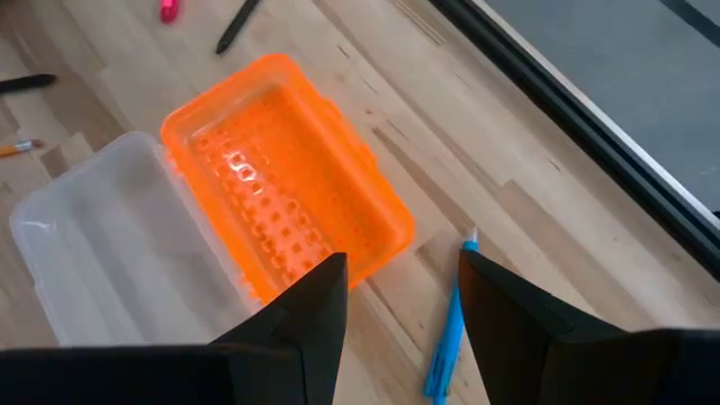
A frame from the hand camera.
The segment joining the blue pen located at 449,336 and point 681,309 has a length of 0.194 m.
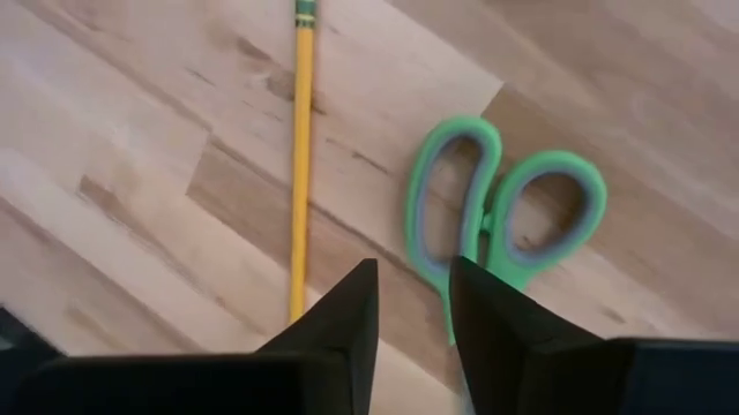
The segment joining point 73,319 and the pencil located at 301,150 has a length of 0.232 m.
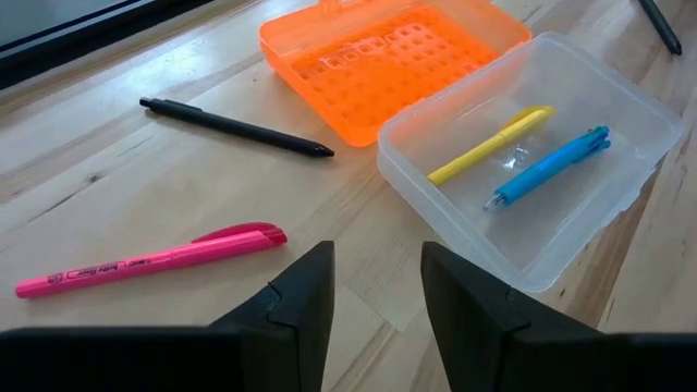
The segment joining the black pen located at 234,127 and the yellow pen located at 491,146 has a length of 0.190 m.
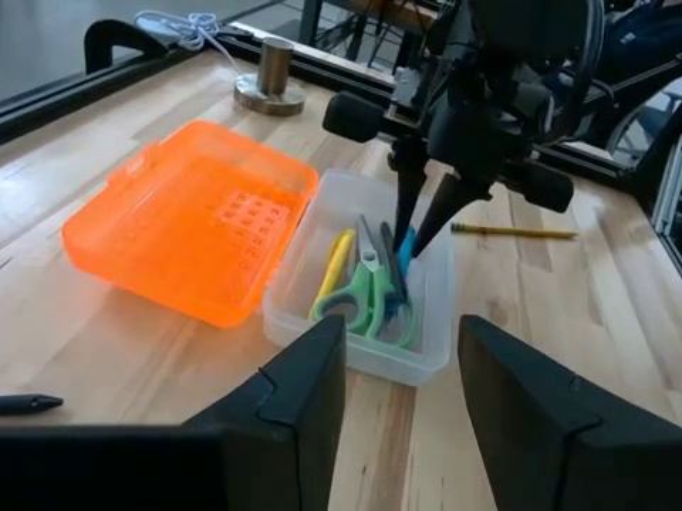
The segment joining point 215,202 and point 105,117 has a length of 0.193 m.
